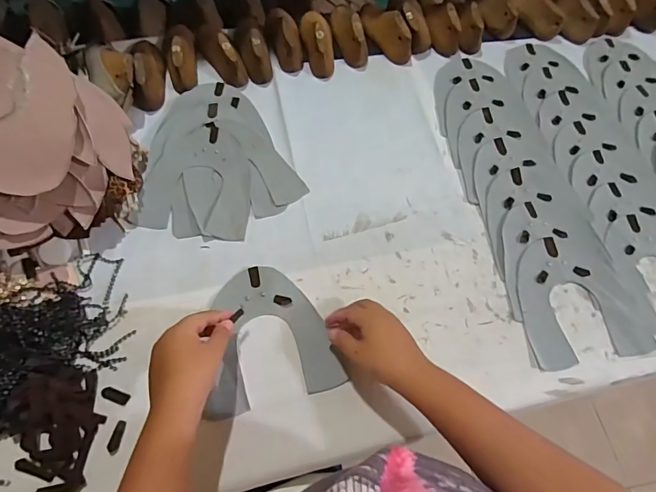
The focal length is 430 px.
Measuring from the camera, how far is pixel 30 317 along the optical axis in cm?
47.8

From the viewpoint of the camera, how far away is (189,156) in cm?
60.4

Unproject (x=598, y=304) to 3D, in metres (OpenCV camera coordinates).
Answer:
(0.344, 0.075, 0.555)

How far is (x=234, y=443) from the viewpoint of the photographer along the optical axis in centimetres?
45.4

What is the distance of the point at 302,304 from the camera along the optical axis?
52.8 centimetres

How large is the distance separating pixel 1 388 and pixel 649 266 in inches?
31.02

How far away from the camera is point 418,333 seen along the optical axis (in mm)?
523

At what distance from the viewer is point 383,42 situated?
719 millimetres

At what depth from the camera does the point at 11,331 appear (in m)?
0.464

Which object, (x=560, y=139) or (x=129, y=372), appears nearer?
(x=129, y=372)

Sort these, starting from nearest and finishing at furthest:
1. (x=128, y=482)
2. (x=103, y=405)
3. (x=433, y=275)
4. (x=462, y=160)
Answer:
(x=128, y=482), (x=103, y=405), (x=433, y=275), (x=462, y=160)

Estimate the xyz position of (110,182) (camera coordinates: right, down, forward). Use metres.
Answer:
(-0.269, -0.079, 0.523)

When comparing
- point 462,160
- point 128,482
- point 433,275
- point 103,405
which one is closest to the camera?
point 128,482

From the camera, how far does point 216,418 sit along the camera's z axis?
0.459m

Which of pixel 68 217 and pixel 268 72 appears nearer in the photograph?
pixel 68 217

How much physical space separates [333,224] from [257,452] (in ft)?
0.953

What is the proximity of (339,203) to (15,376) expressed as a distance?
42.5 cm

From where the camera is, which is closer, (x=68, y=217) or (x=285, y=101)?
(x=68, y=217)

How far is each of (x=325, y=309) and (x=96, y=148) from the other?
1.111 feet

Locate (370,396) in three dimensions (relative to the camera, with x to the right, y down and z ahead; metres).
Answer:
(0.046, 0.164, 0.472)

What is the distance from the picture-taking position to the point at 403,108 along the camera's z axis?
67.4 cm

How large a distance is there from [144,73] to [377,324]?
487 millimetres

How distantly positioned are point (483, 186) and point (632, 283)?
0.224 metres
